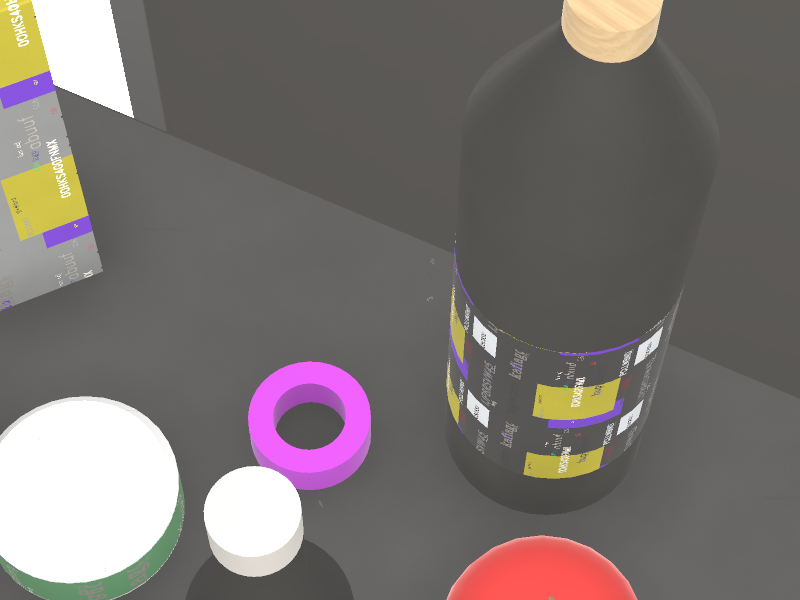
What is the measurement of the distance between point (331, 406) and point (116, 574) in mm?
128

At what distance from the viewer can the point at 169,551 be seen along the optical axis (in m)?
0.818

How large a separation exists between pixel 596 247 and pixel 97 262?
1.063 ft

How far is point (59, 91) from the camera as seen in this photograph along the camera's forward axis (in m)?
0.942

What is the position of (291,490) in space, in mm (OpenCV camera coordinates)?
(-33, 59, 591)

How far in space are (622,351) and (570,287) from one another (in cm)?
5.9

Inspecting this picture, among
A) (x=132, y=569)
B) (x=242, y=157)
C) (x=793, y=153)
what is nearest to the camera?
(x=132, y=569)

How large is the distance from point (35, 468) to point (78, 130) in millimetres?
197

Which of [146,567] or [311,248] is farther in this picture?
[311,248]

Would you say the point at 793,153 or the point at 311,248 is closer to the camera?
the point at 311,248

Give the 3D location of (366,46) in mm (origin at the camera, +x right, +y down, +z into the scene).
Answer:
(-21, -156, 1179)

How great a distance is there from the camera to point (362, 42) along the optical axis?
46.36 inches

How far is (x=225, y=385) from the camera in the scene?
2.838ft

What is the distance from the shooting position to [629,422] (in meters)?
0.778

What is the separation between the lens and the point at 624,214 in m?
0.626

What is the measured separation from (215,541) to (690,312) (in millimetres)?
729

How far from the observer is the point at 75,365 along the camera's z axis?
0.870 metres

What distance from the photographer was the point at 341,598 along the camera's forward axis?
659 millimetres

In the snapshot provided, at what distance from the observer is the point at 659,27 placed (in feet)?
3.393

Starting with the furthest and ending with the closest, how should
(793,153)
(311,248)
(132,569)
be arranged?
(793,153) → (311,248) → (132,569)

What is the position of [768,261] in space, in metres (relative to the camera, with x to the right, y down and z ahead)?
(0.226, -0.024, 1.173)

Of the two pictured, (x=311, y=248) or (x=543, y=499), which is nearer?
(x=543, y=499)

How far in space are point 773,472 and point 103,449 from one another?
0.293m
